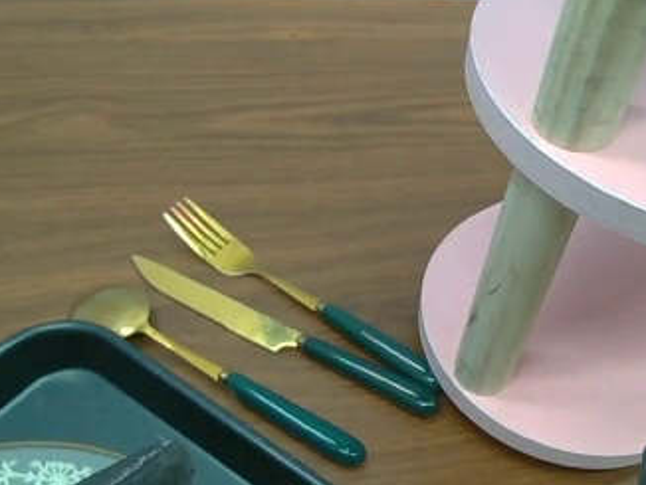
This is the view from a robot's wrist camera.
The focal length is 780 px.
(1) Please tell me whether the spot at (x=401, y=187) or the spot at (x=591, y=333) is farther from the camera.
Solution: spot at (x=401, y=187)
(2) Please tell me whether the spot at (x=484, y=169) or the spot at (x=450, y=244) is farther from the camera.
Solution: spot at (x=484, y=169)
(3) The spot at (x=252, y=240) is how far from the camera? Answer in m.
Solution: 0.483
(4) If I'm looking through this camera, how far away is the spot at (x=432, y=240)? Answer in m.
Solution: 0.486
(5) What's the depth to the spot at (x=425, y=167)? Answer in m.
Solution: 0.531
(6) how far is it the spot at (x=450, y=244) to the spot at (x=432, y=240)
Answer in m.
Solution: 0.037
